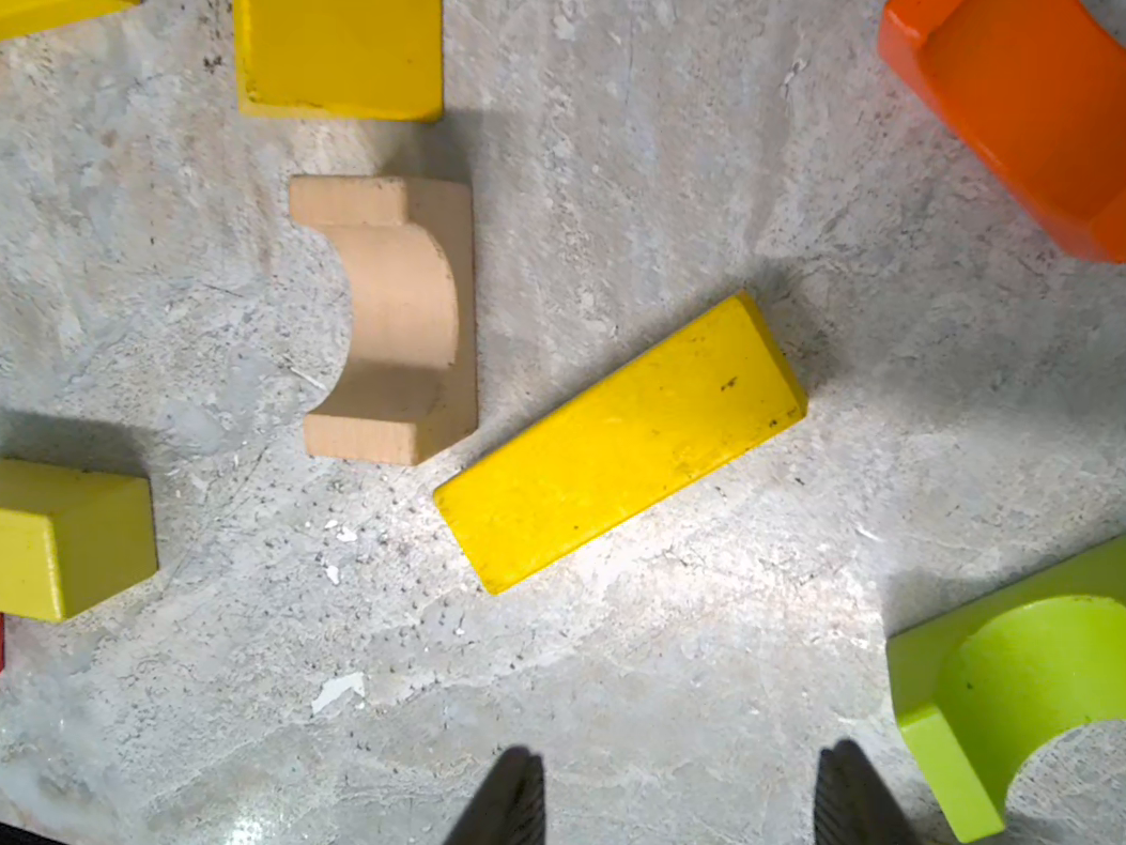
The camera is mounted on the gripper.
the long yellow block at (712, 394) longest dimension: 9 centimetres
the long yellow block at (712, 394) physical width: 3 centimetres
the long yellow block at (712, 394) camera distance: 16 centimetres
